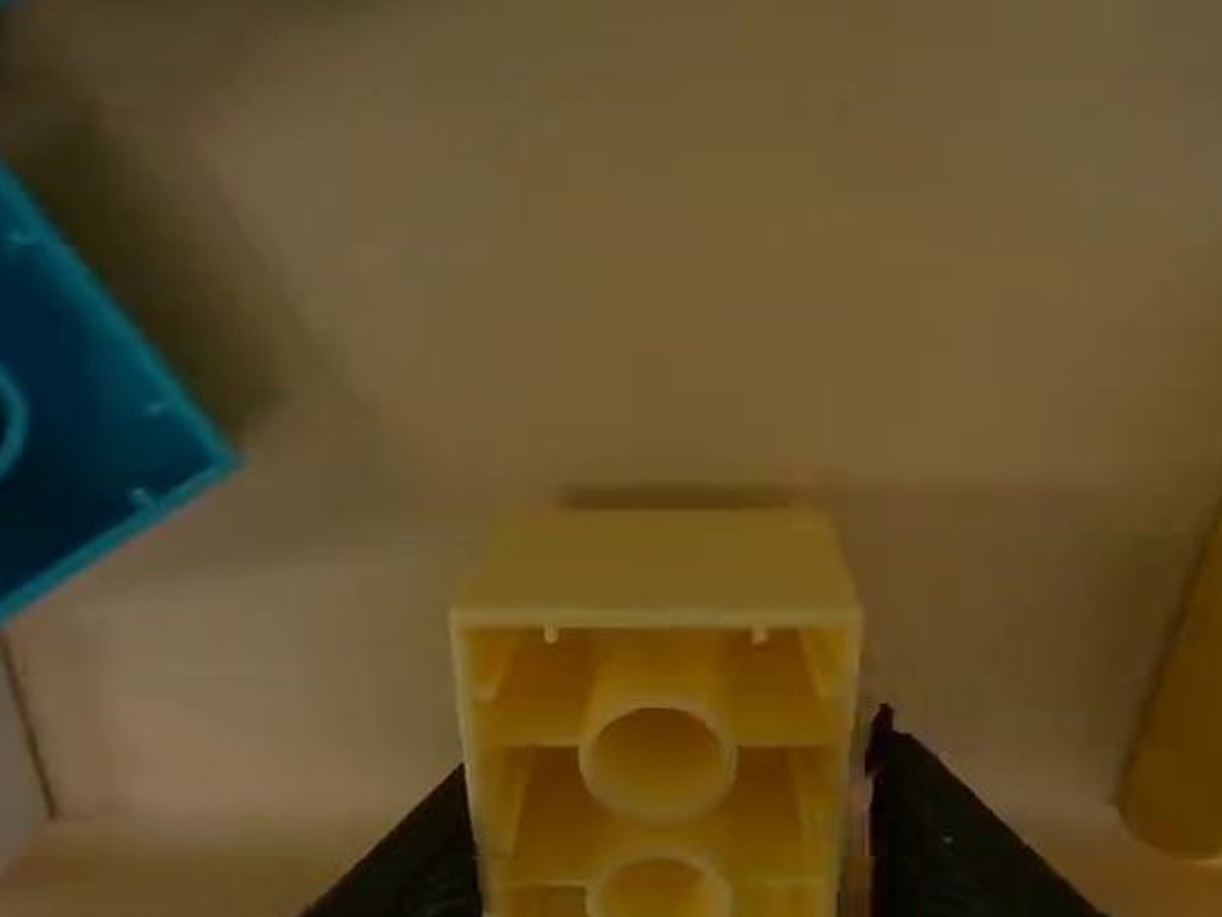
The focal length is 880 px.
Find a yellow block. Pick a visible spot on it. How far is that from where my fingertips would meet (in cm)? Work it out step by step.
Where the fingertips would meet: at (693, 788), depth ≈ 9.5 cm
Yellow block: at (657, 700), depth ≈ 7.0 cm
Ahead = object depth - fingertip depth = 7.0 - 9.5 = -2.5 cm
Right of the fingertips ≈ -0.3 cm
Down from the fingertips ≈ -1.6 cm
Straight-line distance = √(ahead² + right² + down²) = √((-2.5)² + (-0.3)² + (-1.6)²) = 3.0 cm
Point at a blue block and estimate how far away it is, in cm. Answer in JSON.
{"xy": [61, 405], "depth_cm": 7.2}
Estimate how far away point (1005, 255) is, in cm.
8.1
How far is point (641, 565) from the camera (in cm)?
7.7
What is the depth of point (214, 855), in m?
0.104
